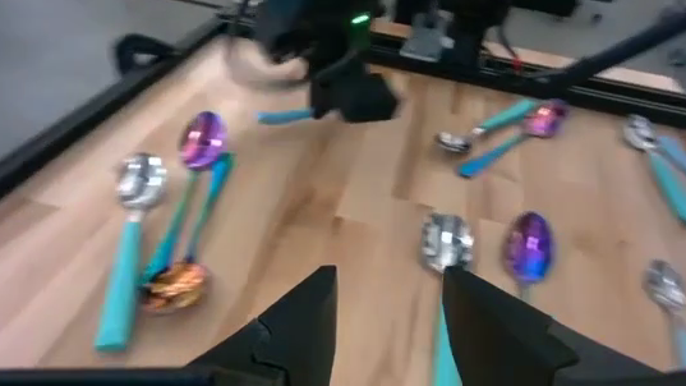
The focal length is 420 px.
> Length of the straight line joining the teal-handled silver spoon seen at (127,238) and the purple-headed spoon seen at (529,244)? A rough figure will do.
33 cm
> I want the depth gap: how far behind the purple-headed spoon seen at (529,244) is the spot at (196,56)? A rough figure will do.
24 cm
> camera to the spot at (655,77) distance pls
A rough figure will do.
67 cm
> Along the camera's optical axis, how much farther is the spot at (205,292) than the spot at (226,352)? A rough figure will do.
25 cm
